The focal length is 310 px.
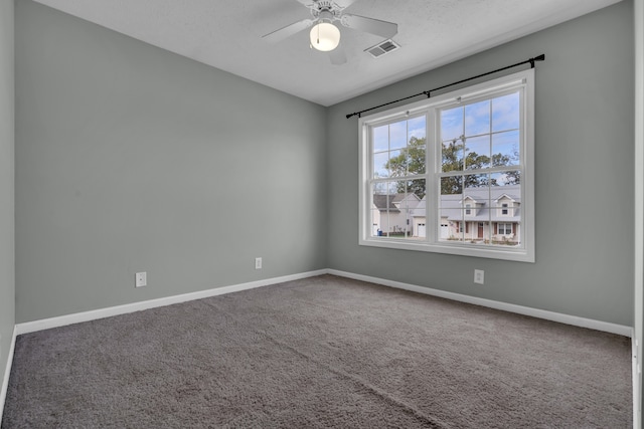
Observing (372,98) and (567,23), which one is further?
(372,98)

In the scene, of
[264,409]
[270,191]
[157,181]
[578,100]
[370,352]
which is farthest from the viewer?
[270,191]

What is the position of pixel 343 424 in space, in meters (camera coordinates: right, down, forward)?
(0.10, 0.94, 1.40)

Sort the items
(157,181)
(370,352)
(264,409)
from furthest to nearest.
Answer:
(157,181) > (370,352) > (264,409)

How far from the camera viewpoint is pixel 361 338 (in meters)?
2.36

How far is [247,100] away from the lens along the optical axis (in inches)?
150

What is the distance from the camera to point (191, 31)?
281 cm

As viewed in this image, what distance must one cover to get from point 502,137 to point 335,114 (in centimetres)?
237

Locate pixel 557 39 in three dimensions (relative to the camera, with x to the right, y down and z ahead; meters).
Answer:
(2.03, -1.50, 2.68)

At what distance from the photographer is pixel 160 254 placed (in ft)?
10.1

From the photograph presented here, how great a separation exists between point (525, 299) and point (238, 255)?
118 inches

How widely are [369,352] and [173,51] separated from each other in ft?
11.0

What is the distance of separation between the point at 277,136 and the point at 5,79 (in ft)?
8.70

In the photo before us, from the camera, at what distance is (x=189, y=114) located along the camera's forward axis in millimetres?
3307

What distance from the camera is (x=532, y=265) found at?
283 cm

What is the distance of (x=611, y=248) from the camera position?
2.44 meters

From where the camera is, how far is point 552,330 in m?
2.50

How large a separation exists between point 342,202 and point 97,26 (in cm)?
327

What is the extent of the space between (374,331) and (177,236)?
84.7 inches

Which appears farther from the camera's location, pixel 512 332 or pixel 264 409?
pixel 512 332

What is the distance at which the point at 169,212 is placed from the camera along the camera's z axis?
10.3ft

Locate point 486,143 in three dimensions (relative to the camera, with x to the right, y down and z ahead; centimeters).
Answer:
(169, -73, 321)

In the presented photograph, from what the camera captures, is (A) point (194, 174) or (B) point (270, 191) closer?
(A) point (194, 174)
